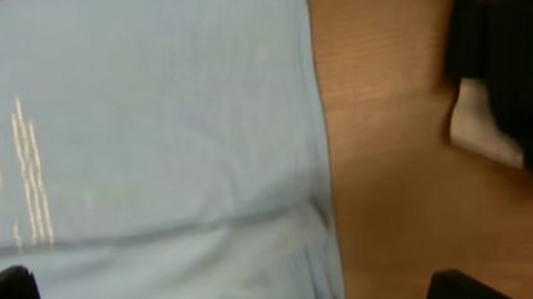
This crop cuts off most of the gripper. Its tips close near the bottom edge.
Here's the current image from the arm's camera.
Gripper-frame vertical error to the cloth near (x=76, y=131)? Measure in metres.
Shift 0.072 metres down.
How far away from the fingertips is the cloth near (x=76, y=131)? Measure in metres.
Around 0.295 metres, I'd say.
